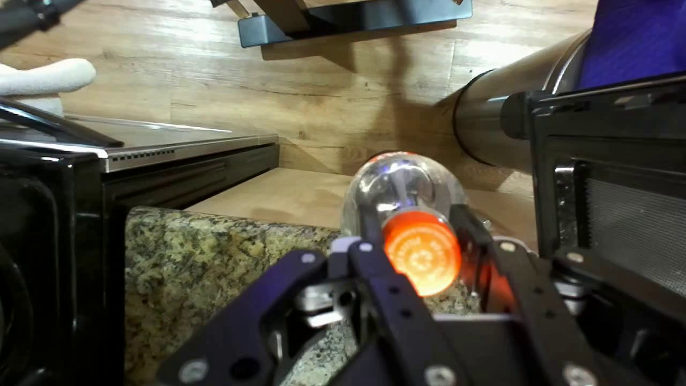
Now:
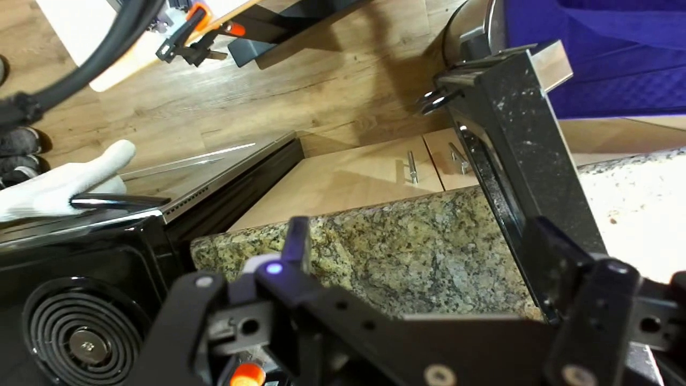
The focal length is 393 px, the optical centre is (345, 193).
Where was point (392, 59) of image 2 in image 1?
[402, 99]
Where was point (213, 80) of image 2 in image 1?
[207, 52]
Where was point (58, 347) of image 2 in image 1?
out of view
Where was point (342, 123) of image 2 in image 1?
[330, 144]
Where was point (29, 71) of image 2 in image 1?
out of view
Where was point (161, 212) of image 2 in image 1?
[106, 154]
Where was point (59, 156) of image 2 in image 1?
out of view
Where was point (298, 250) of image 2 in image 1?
on the gripper
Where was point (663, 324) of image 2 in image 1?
on the gripper
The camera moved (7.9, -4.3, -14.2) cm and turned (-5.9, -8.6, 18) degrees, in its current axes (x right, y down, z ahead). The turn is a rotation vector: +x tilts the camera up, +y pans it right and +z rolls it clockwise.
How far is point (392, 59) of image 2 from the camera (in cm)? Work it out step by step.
In image 1: (402, 99)
Lens distortion: small
Corrected for the turn = (402, 99) rotated by (5.9, 8.6, -18) degrees = (425, 29)
Disparity in x = 425 − 392 = 33 px
Pixels from centre = 425 − 345 = 80 px
Depth = (focal length × move right − pixels from centre × move ahead) ÷ disparity = (393 × 7.9 − 80 × (-14.2)) ÷ 33 = (3104.7 − (-1136)) ÷ 33 = 4240.7 ÷ 33 = 128.5 cm
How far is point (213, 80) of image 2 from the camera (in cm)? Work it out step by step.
In image 1: (207, 52)
Lens distortion: small
Corrected for the turn = (207, 52) rotated by (5.9, 8.6, -18) degrees = (224, 54)
Disparity in y = 54 − 80 = -26 px
Pixels from centre = 54 − 193 = -139 px
Depth = (focal length × move down − pixels from centre × move ahead) ÷ disparity = (393 × (-4.3) − (-139) × (-14.2)) ÷ (-26) = (-1689.9 − 1973.8) ÷ (-26) = -3663.7 ÷ (-26) = 140.9 cm
